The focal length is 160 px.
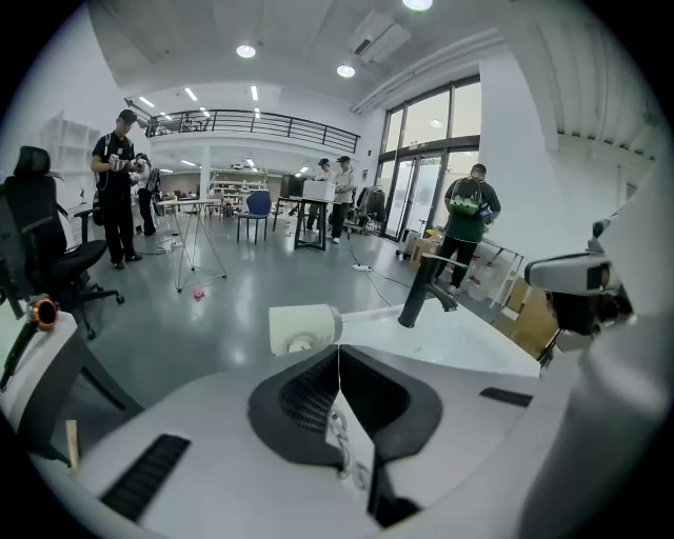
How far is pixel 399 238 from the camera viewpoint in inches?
158.51

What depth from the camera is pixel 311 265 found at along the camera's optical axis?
178.2cm

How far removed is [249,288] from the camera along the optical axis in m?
1.158

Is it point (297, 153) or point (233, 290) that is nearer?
point (233, 290)

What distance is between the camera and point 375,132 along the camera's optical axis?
14.024ft

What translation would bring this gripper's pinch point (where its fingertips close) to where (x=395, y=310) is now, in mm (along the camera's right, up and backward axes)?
(149, -56, -292)

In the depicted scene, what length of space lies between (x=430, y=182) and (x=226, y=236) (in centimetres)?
430.3

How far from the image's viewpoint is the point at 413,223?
3637 mm

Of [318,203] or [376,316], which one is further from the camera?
[318,203]

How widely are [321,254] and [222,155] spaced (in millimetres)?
5117

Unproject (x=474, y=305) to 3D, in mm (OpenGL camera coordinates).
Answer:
(1668, -446, -1543)

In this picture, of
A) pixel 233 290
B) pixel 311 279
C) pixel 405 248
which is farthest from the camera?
pixel 405 248

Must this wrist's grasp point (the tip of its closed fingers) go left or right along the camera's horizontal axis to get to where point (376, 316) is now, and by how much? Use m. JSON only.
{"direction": "right", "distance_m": 0.089}

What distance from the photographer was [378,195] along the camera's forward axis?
4.213m

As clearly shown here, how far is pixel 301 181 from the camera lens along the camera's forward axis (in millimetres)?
2966

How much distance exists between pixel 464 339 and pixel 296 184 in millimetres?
3417

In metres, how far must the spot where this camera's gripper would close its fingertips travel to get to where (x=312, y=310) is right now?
0.158

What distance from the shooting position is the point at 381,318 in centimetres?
36.8

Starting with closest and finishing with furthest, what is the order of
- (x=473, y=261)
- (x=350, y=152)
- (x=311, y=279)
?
(x=311, y=279) < (x=473, y=261) < (x=350, y=152)

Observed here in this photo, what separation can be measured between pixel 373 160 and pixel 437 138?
2.320 metres

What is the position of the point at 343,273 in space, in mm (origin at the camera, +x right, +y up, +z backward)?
(82, -46, -1750)

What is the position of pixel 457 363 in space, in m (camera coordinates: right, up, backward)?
(0.261, -0.205, -0.263)

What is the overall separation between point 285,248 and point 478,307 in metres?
2.613

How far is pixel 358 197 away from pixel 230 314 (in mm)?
5031

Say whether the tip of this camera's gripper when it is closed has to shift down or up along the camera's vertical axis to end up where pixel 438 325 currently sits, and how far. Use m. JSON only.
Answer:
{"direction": "down", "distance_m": 0.100}

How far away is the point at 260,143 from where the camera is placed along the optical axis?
392.8cm

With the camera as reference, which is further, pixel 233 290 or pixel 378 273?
pixel 378 273
